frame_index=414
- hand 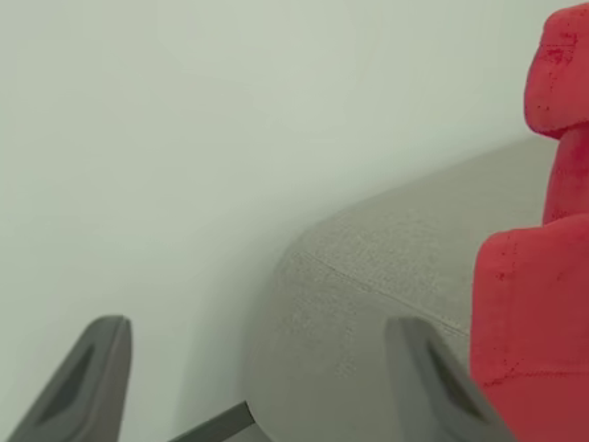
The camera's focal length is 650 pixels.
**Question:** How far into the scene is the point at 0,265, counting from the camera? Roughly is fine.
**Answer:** 20in from the camera.

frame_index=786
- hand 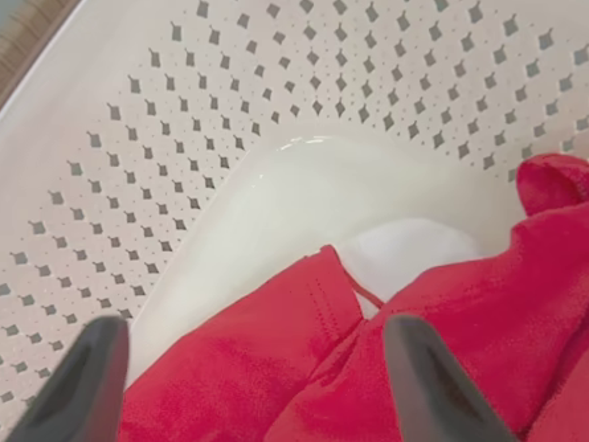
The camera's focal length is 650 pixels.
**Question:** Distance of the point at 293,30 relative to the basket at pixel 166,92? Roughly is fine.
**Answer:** approx 2in

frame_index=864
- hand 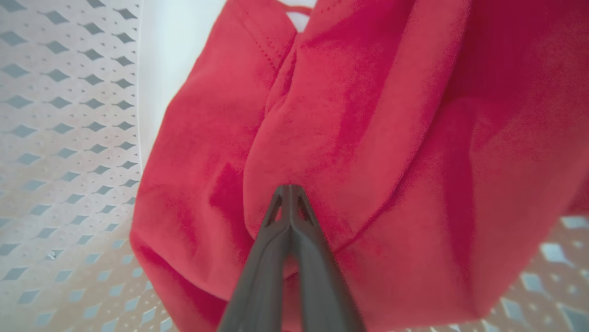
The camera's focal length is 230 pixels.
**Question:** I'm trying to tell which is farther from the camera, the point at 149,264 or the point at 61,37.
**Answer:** The farther one is the point at 149,264.

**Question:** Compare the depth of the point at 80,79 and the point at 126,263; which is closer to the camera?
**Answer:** I'd say the point at 80,79.

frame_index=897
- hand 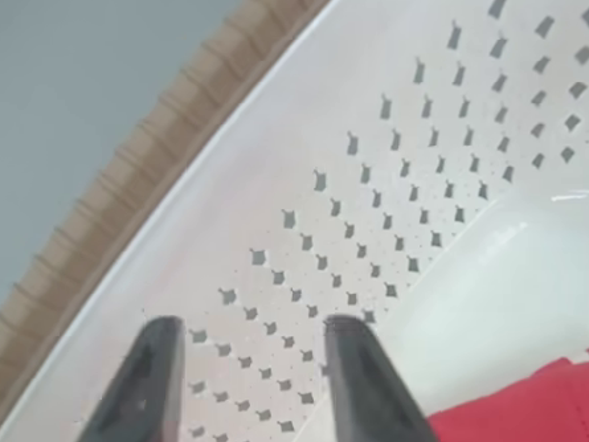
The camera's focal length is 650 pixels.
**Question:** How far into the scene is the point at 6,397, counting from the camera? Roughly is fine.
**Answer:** Somewhere near 5in.

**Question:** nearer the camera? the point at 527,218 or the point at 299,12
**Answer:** The point at 299,12 is closer.

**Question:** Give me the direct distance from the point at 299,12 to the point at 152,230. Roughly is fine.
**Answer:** Somewhere around 2in.

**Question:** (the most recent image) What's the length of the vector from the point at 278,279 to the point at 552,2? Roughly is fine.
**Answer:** It comes to 4in.

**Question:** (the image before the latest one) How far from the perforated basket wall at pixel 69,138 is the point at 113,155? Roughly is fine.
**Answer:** That's roughly 1in.

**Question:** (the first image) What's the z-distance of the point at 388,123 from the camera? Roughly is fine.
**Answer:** That's 32in.

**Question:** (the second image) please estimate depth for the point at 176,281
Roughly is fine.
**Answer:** Roughly 12in.

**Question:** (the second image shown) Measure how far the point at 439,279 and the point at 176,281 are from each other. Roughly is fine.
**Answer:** ~5in

